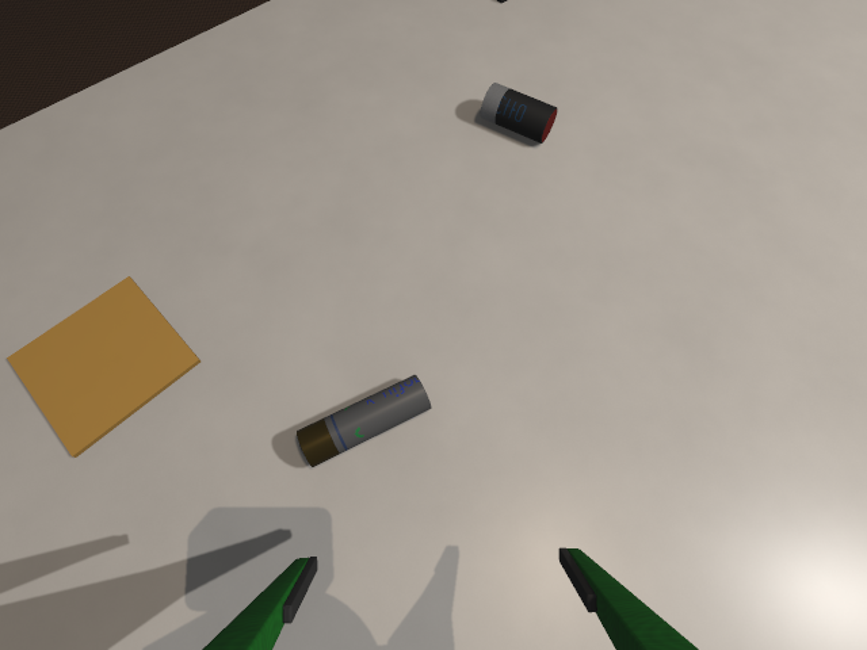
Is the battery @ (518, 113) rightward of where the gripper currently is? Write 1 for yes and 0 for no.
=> 1
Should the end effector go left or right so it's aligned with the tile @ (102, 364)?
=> Should be left.
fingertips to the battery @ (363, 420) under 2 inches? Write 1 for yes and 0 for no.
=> 0
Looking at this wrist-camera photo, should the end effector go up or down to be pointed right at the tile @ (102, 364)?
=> Up, in the camera frame.
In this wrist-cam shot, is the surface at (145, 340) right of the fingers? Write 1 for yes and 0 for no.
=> 0
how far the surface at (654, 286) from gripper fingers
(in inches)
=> 9.5 inches, roughly.
